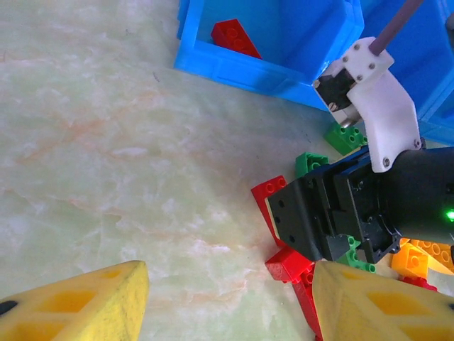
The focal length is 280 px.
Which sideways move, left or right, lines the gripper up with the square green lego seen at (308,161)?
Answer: Right.
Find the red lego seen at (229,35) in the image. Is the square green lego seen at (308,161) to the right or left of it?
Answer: Right.
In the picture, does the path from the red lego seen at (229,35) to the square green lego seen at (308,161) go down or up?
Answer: Down.
